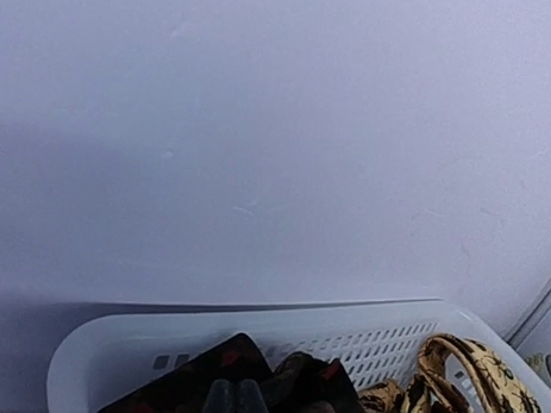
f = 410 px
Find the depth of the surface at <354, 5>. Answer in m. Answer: Around 0.146 metres.
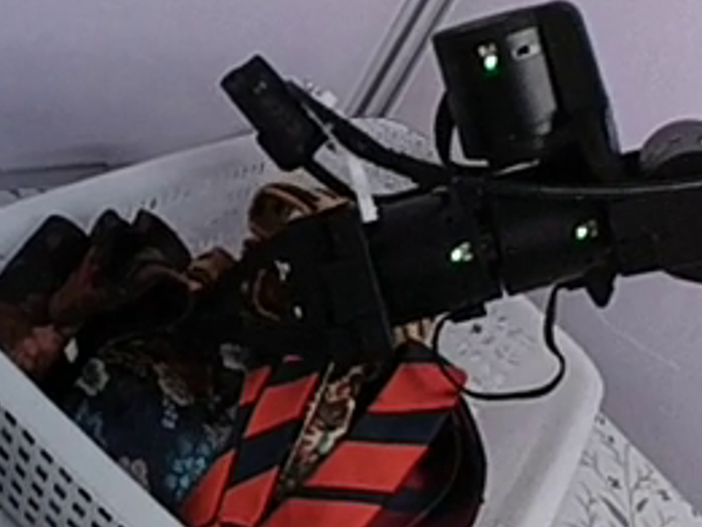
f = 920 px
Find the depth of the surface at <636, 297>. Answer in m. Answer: Around 0.803 metres.
